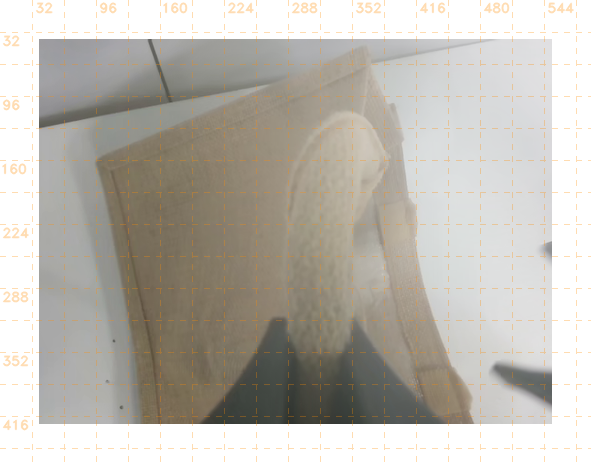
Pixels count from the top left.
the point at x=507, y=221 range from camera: 40.9 cm.
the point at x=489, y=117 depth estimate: 42.5 cm.
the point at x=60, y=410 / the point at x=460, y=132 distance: 40.7 cm.
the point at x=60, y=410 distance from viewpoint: 40.2 cm.
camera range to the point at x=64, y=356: 40.8 cm.
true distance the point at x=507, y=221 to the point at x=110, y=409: 36.3 cm.
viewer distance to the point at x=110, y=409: 40.2 cm.
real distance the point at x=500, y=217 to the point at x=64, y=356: 38.2 cm.
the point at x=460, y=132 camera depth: 42.0 cm.
